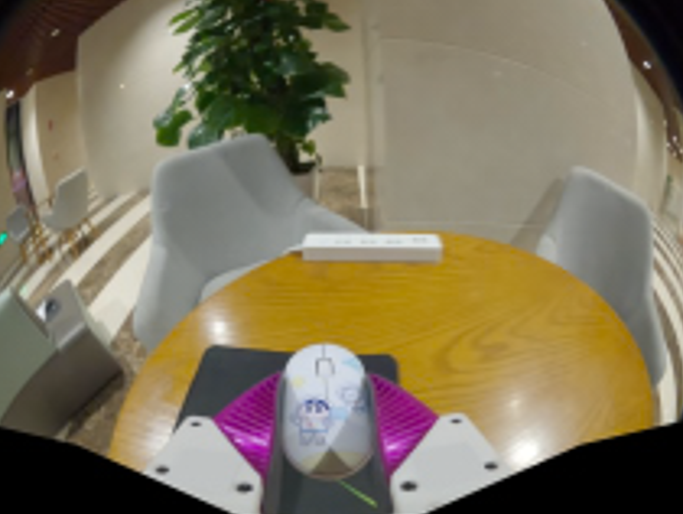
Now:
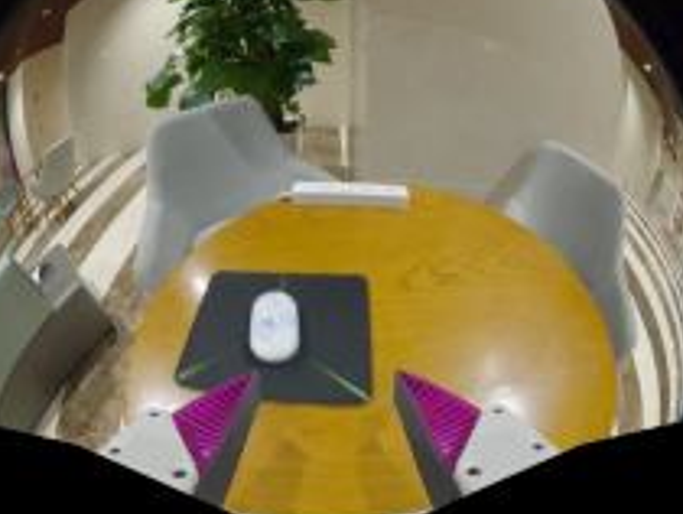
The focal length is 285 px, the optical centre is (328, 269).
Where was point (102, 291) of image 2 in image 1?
[111, 332]
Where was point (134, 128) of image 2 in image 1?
[150, 166]
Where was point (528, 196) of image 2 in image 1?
[560, 231]
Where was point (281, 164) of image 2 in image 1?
[295, 208]
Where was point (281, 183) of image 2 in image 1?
[295, 231]
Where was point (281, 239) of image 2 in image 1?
[290, 305]
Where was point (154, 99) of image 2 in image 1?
[164, 136]
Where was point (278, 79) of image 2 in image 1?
[290, 116]
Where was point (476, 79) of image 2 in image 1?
[499, 105]
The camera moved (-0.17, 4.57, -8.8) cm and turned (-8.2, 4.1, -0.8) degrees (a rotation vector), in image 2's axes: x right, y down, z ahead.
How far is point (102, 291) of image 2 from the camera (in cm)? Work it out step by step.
Same point in image 1: (111, 332)
Lens distortion: too large to triangulate
Estimated depth ≈ 139.9 cm
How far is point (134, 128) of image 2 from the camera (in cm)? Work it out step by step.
Same point in image 1: (150, 166)
Lens distortion: too large to triangulate
Estimated depth ≈ 323.5 cm
